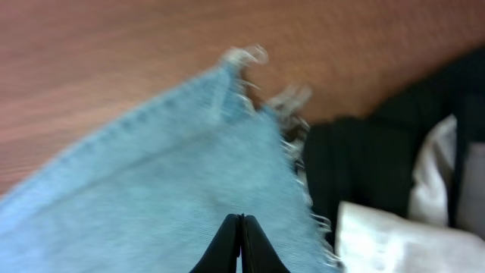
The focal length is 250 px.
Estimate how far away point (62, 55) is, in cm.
22.6
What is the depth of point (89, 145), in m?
0.21
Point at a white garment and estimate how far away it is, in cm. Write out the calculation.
Pixel: (435, 161)
Opposite edges: (427, 222), (438, 124)
Apparent size = √((438 − 427)² + (222 − 124)²) = 99 px
True size ≈ 4.9 cm
Distance from the camera = focal length × true size ÷ apparent size = 250 × 4.9 ÷ 99 = 12.4 cm
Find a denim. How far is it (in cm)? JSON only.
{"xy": [120, 209], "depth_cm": 19.3}
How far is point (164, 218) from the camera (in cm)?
17.9
